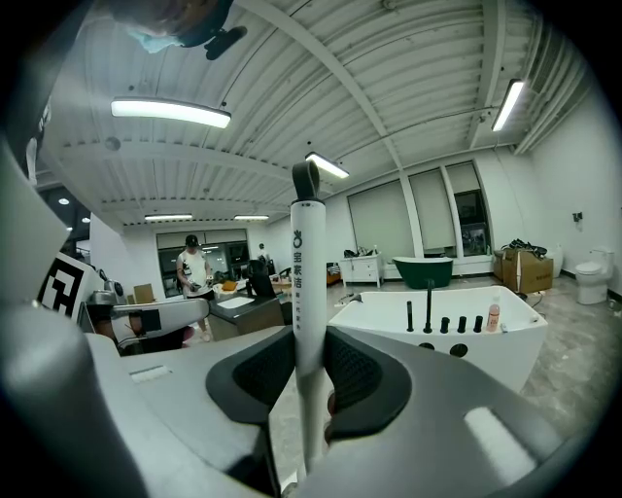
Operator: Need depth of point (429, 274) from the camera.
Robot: 2.30 meters.
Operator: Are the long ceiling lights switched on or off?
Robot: The long ceiling lights are switched on.
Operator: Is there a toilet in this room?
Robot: Yes, there is.
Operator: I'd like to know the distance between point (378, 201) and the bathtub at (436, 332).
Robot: 3.49 meters.
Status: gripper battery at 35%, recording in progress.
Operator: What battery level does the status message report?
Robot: 35%
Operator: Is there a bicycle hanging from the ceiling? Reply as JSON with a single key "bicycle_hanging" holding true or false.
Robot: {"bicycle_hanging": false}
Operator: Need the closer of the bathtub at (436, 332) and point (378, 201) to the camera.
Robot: The bathtub at (436, 332).
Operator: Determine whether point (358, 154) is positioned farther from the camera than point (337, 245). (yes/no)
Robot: No.
